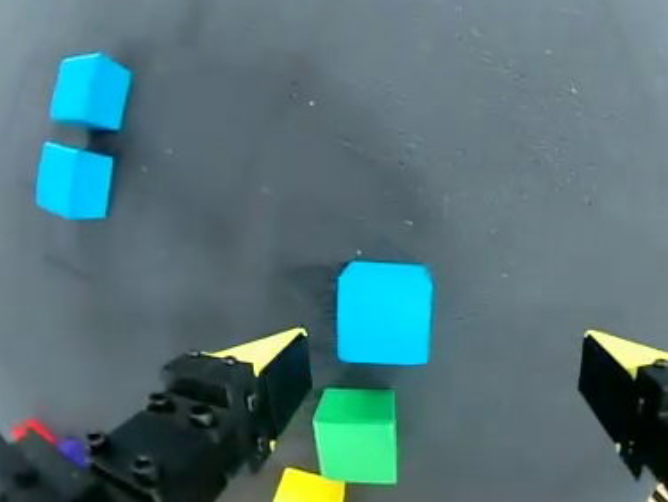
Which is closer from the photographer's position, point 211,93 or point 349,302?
point 349,302

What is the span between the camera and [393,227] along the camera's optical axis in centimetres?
14.7

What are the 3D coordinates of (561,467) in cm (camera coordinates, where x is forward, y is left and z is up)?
(14.7, -10.6, -12.0)

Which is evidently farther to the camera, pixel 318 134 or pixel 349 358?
pixel 318 134

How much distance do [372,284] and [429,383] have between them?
0.06m

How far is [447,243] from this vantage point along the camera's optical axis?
0.14 m

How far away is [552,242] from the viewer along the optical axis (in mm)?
137

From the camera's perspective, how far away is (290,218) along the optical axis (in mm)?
153

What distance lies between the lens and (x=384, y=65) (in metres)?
0.14

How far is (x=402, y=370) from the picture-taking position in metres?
0.15

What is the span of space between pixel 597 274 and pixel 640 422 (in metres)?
0.10

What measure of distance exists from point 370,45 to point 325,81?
24mm

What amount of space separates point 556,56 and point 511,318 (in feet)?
0.39

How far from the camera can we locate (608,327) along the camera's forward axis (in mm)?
136

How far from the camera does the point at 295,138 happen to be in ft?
0.49

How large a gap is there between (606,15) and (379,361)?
0.615ft

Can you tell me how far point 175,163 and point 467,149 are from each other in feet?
0.42

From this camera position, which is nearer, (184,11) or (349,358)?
(349,358)

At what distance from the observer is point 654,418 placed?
0.169ft

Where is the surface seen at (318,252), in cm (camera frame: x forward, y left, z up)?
(15.3, 0.6, -0.1)

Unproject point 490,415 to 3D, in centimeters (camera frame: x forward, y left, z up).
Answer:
(15.0, -6.5, -7.8)
